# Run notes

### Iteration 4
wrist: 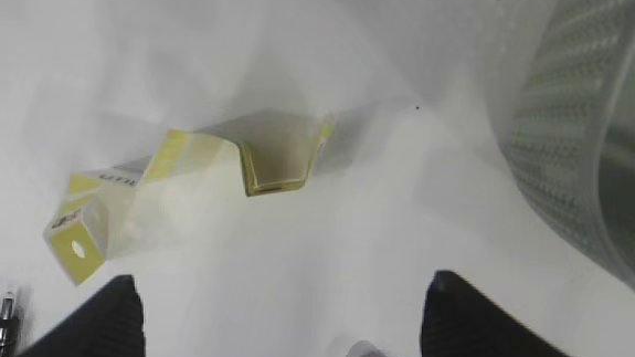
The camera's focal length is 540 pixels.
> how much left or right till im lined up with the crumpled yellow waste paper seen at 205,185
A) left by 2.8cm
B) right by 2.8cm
A
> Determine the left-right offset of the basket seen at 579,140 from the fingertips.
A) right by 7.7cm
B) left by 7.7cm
A

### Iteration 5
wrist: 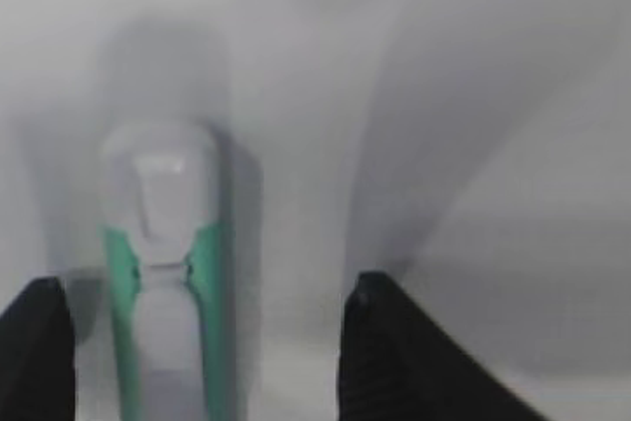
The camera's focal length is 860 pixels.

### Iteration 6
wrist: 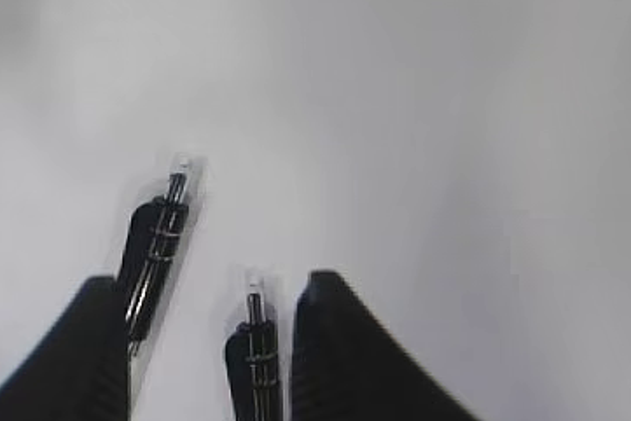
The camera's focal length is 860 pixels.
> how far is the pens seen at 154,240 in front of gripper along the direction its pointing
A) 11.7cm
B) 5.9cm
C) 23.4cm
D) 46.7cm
A
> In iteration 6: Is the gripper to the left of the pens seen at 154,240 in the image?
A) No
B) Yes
A
